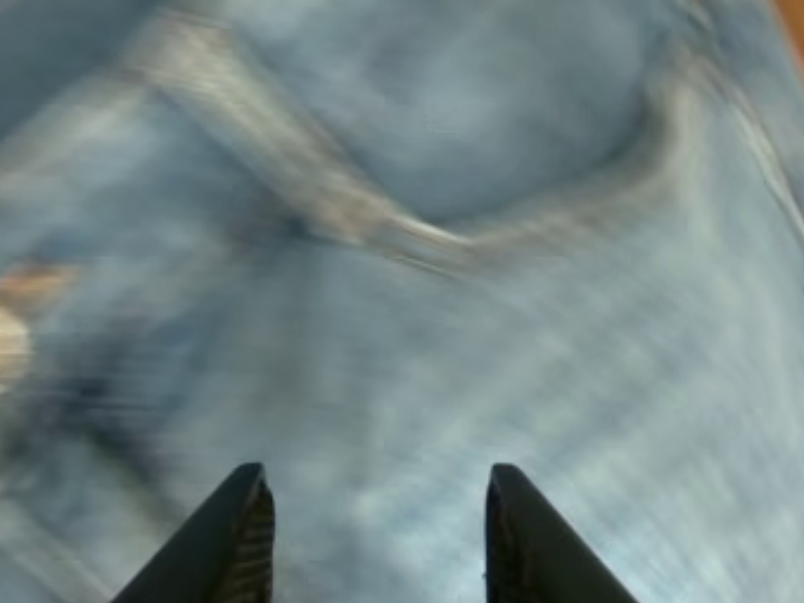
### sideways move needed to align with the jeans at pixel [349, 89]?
Roughly 0.7 cm left.

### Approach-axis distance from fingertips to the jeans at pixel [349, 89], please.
About 9.6 cm, forward only.

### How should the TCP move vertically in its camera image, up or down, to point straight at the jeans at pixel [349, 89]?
That's a move up.

